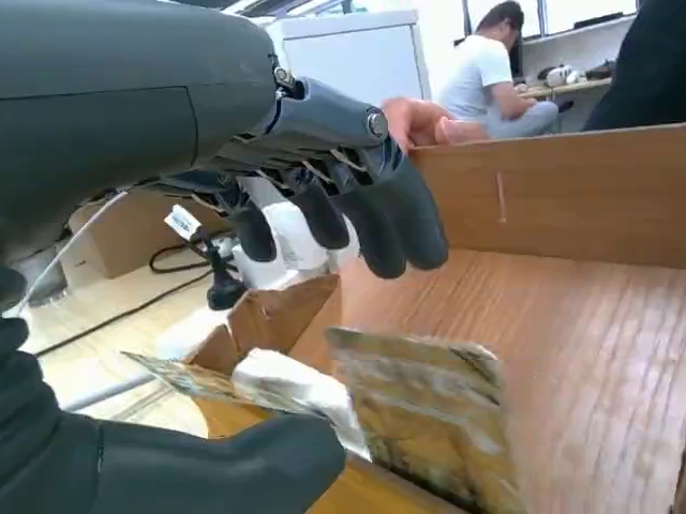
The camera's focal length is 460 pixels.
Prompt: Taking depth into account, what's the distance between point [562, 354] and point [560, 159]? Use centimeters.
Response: In the real scene, point [562, 354] and point [560, 159] are separated by 8.9 cm, point to point.

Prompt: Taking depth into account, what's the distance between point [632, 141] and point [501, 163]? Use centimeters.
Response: In the real scene, point [632, 141] and point [501, 163] are separated by 5.9 cm, point to point.

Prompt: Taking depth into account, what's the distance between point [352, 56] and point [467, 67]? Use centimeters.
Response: In the real scene, point [352, 56] and point [467, 67] are separated by 163.1 cm, point to point.

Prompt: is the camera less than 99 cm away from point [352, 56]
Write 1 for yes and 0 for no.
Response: 1

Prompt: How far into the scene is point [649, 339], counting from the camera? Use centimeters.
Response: Along the camera's viewing axis, point [649, 339] is 17.4 cm out.

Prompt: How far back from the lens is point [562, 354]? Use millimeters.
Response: The distance between the lens and point [562, 354] is 186 mm.

